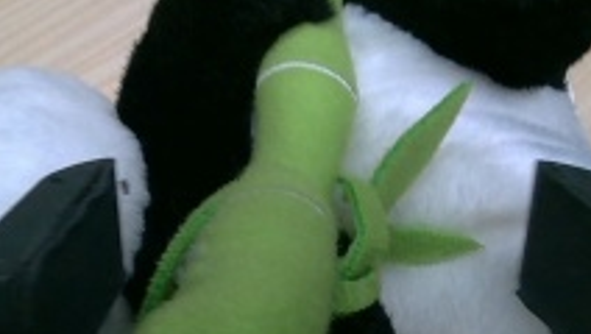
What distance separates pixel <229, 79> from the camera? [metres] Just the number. 0.145
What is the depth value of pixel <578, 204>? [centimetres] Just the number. 8.5
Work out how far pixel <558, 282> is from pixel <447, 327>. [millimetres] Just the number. 42
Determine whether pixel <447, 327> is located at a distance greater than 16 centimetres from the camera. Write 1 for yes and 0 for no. 0
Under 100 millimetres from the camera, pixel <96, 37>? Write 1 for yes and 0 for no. 0
